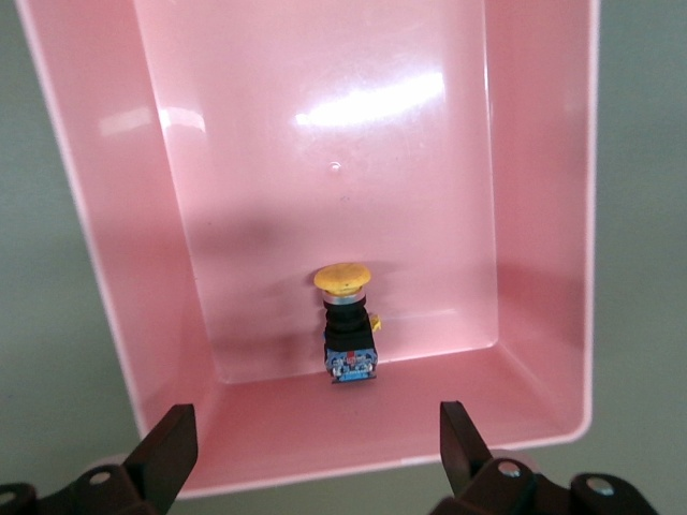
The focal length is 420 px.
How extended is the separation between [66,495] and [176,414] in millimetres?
41

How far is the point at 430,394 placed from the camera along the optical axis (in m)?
0.276

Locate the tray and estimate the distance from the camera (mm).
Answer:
[536, 161], 233 mm

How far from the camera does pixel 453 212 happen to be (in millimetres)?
293

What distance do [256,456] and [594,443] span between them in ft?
0.944

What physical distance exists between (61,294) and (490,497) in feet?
1.014

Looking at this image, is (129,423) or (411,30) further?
(129,423)

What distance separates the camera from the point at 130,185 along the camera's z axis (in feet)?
0.747

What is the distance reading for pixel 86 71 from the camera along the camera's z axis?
0.200 meters

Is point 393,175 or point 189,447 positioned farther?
point 393,175

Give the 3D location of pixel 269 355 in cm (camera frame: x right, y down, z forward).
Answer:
(-5.7, 7.3, 31.3)

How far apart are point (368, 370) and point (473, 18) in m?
0.242

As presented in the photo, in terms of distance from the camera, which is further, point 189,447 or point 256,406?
point 256,406

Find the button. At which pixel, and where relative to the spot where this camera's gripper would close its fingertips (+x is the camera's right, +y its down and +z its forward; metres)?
[346,322], offset (0.011, -0.017, 0.115)

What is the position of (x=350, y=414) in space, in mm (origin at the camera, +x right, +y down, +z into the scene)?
(3, 100, 266)

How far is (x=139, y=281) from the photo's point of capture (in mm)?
226

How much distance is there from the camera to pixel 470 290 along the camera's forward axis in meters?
0.307

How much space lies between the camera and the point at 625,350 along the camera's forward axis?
32.9 centimetres

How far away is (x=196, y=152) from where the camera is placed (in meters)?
0.275
